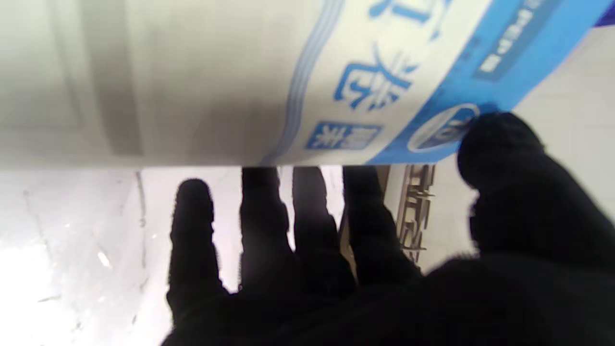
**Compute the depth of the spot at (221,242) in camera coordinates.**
22.1 cm

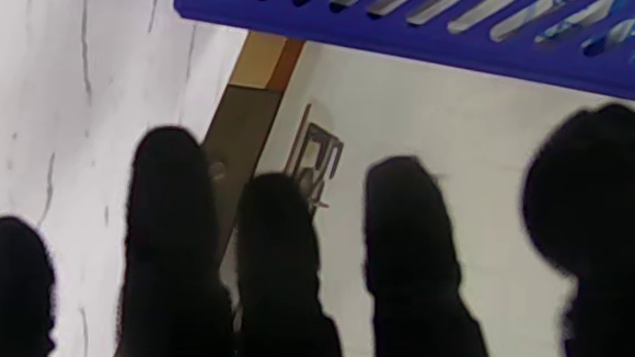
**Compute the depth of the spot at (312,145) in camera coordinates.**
62.4 cm

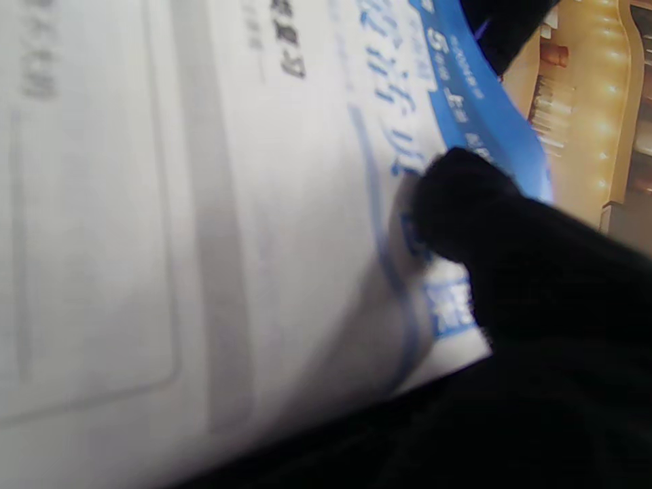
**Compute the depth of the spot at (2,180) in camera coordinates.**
5.5 cm

